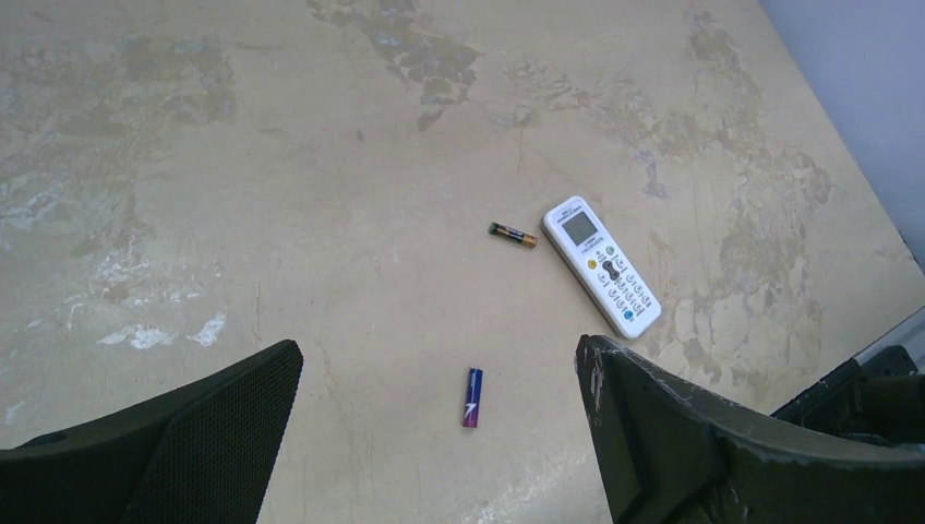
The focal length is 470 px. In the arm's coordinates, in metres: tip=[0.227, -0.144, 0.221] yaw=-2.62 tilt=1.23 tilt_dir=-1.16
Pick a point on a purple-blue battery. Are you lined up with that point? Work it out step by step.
Purple-blue battery: at (473, 393)
Going straight down, the gripper lands at: (367, 400)
Error right in the image ≈ 0.077 m
Error up in the image ≈ 0.006 m
Image right, in the arm's axes = (cos(yaw), sin(yaw)) = (cos(-2.62), sin(-2.62)) = (-0.867, -0.498)
Image up, in the arm's axes = (-sin(yaw), cos(yaw)) = (0.498, -0.867)
Move = error right × image right + error up × image up = 0.077 × (-0.867, -0.498) + 0.006 × (0.498, -0.867) = (-0.064, -0.044) m
New position = tip + move = (0.227, -0.144) + (-0.064, -0.044) = (0.163, -0.188) m
Distance to move = √((-0.064)² + (-0.044)²) = 0.078 m
Lined up (within 0.02 m)? 0.078 ≥ 0.02, so no
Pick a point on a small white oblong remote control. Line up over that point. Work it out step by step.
Small white oblong remote control: at (576, 231)
Going straight down, the gripper lands at: (367, 400)
Error right in the image ≈ 0.165 m
Error up in the image ≈ 0.144 m
Image right, in the arm's axes = (cos(yaw), sin(yaw)) = (cos(-2.62), sin(-2.62)) = (-0.867, -0.498)
Image up, in the arm's axes = (-sin(yaw), cos(yaw)) = (0.498, -0.867)
Move = error right × image right + error up × image up = 0.165 × (-0.867, -0.498) + 0.144 × (0.498, -0.867) = (-0.071, -0.207) m
New position = tip + move = (0.227, -0.144) + (-0.071, -0.207) = (0.156, -0.351) m
Distance to move = √((-0.071)² + (-0.207)²) = 0.219 m
Already lined up (within 0.02 m)? 0.219 ≥ 0.02, so no
